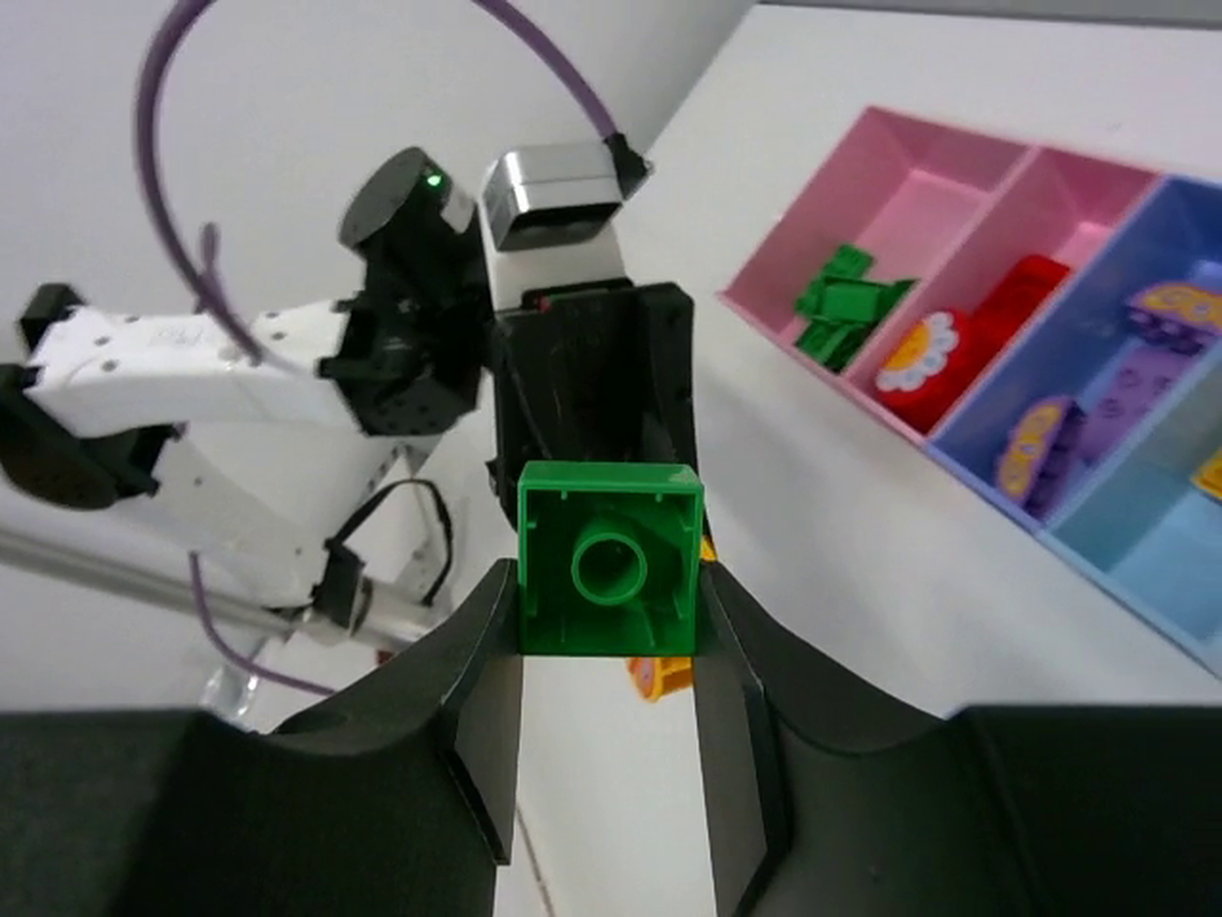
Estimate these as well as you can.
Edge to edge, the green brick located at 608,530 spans 0.031m.
